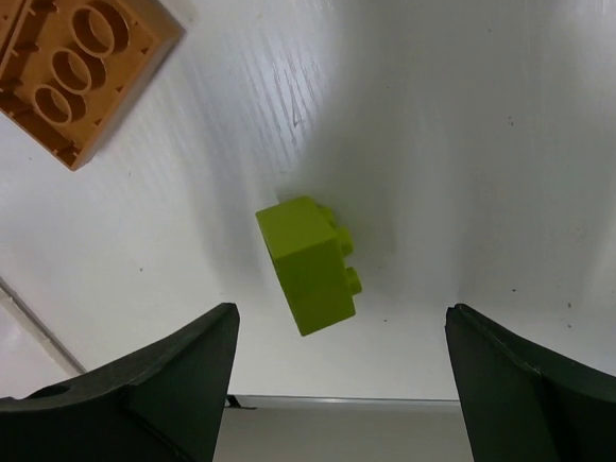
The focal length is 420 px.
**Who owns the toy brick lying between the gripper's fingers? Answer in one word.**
Unknown

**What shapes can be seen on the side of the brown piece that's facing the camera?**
It has a row of hollow round tubes inside its open underside.

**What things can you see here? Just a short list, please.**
Green brick, brown brick, white surface, black gripper fingers

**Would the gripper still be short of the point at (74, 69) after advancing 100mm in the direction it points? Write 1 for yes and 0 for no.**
0

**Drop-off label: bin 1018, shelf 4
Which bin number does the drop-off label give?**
The label gives bin 1018.

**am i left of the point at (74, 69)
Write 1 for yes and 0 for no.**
0

